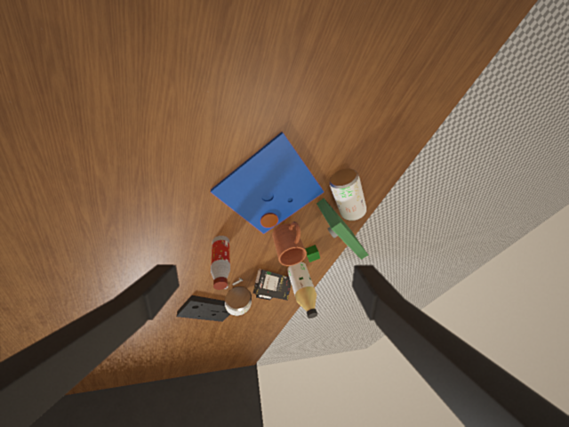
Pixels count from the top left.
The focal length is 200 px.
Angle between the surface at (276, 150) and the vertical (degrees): 90
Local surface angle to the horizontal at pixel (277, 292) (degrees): 50
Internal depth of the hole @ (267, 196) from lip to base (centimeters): 0.6
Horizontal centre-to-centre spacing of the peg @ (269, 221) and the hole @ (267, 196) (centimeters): 7.1
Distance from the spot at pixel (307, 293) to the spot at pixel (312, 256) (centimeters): 11.0
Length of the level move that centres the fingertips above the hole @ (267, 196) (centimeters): 16.4
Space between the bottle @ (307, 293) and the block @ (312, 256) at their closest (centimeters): 2.0
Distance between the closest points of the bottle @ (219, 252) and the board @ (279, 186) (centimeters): 7.9
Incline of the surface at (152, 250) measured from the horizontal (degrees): 0
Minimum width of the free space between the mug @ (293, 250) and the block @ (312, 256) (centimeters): 7.0
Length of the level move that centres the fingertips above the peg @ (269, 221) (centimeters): 23.3
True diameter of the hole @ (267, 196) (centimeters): 2.9
